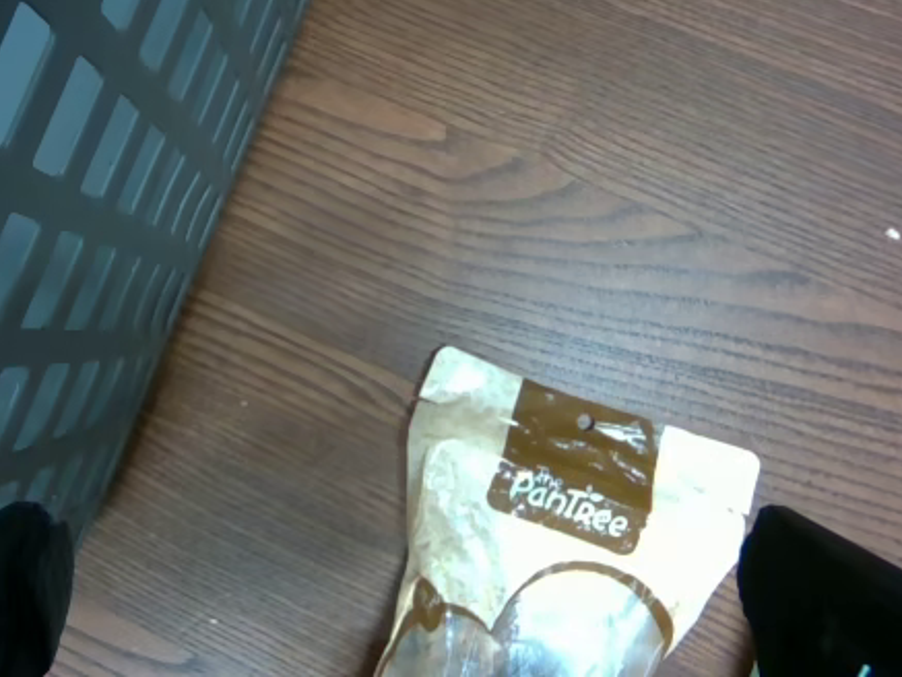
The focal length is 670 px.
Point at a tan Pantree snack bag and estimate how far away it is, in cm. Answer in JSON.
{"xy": [574, 521], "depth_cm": 29.8}
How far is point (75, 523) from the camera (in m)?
0.287
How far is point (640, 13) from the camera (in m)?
0.332
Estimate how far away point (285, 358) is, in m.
0.328
